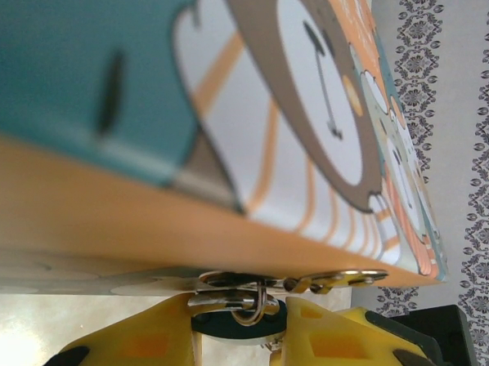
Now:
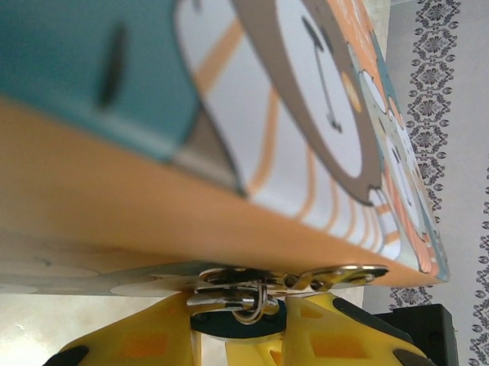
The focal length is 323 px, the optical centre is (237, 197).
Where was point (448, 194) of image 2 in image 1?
[433, 186]
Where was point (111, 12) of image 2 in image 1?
moved
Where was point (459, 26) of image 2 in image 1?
[444, 10]
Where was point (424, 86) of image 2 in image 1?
[409, 74]
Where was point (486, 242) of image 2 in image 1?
[471, 233]
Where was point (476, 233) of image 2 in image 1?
[461, 225]
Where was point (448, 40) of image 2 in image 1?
[433, 25]
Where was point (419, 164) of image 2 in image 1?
hidden
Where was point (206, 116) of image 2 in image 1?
moved
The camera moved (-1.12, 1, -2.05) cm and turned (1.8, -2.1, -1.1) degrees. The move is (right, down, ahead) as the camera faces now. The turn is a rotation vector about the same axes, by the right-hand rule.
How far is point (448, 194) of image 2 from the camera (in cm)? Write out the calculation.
In image 1: (433, 186)
Lens distortion: small
Without the rotation = (433, 186) rotated by (-1.8, 2.1, 1.1) degrees = (450, 200)
Shift in y = 200 - 194 = 6 px, too small to triangulate
Depth ≈ 57.7 cm
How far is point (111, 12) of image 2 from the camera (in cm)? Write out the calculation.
In image 1: it moved, so can't triangulate
Depth ≈ 3.2 cm
